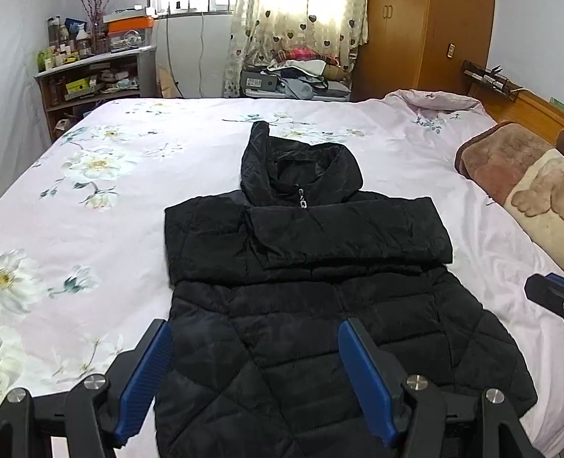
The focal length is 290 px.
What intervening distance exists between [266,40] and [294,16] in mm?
276

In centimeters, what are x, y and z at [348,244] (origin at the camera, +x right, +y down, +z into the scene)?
(10.0, 2.2, 43.1)

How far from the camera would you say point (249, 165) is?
0.586 m

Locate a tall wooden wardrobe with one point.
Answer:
(425, 4)

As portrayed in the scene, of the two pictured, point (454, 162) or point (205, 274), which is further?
point (454, 162)

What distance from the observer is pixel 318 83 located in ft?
5.404

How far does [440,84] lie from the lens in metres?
1.306

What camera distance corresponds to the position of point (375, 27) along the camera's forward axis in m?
1.517

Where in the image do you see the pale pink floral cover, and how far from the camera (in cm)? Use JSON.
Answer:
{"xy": [68, 223], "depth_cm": 43.5}

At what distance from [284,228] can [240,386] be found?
0.240 metres

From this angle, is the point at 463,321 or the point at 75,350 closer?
the point at 75,350

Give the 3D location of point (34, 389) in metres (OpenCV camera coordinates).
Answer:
(-0.286, 0.187, 0.210)

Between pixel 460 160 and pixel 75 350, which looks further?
pixel 460 160

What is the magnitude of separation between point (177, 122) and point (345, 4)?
61.67 inches

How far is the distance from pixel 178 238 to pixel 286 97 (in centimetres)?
146.2

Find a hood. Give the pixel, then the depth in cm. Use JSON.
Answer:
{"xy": [333, 176], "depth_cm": 59.2}

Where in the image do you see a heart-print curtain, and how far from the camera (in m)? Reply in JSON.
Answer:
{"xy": [301, 0], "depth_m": 1.546}

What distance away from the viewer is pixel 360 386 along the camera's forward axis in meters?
0.085

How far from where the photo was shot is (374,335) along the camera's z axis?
33.8 cm

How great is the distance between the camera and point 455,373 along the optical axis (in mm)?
301

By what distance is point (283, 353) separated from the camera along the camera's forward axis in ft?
0.997
